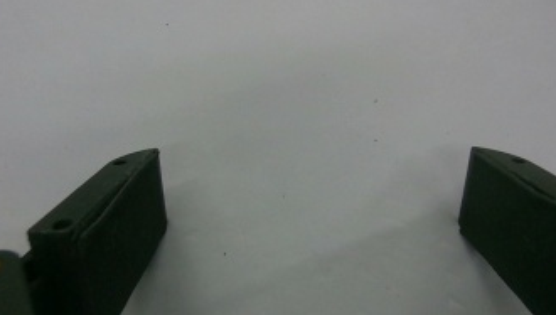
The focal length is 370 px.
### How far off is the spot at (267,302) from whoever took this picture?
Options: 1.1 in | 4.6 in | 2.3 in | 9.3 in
4.6 in

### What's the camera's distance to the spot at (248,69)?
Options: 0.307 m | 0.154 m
0.154 m

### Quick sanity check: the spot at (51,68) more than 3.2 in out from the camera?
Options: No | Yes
Yes

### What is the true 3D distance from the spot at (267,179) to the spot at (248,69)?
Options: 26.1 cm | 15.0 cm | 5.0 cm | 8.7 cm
5.0 cm

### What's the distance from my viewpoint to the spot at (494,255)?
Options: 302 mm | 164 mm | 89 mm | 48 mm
89 mm

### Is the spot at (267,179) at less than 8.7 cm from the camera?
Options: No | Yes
No

